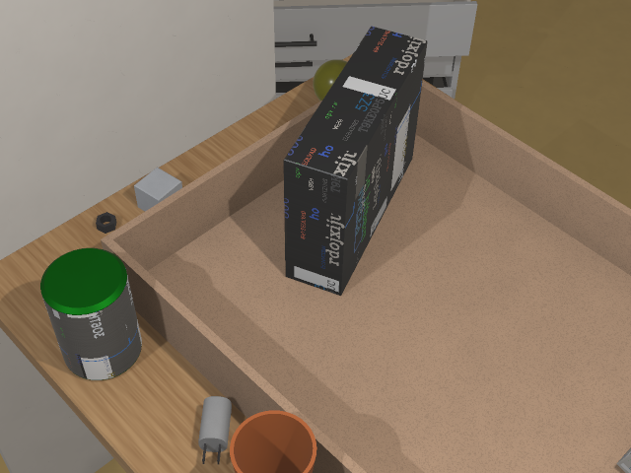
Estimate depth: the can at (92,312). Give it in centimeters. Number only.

77.7

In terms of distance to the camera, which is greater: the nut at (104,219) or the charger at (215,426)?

nut

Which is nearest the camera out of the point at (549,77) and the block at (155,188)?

block at (155,188)

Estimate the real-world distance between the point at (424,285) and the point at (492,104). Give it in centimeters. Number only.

160.6

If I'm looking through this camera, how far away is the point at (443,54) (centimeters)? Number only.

205.4

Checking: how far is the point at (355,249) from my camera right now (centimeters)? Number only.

91.7

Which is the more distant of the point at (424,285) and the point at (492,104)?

point at (492,104)

